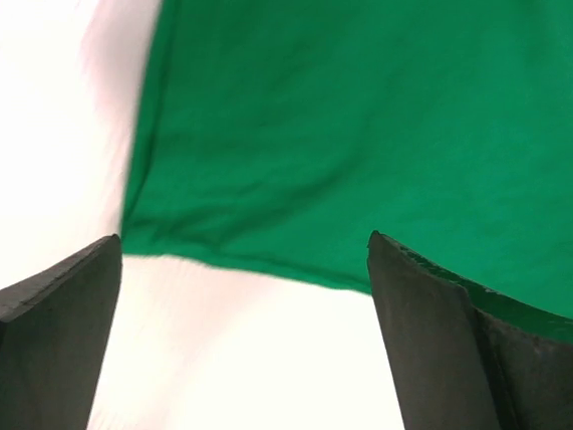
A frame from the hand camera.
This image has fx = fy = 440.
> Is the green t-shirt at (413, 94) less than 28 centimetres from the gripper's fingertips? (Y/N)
Y
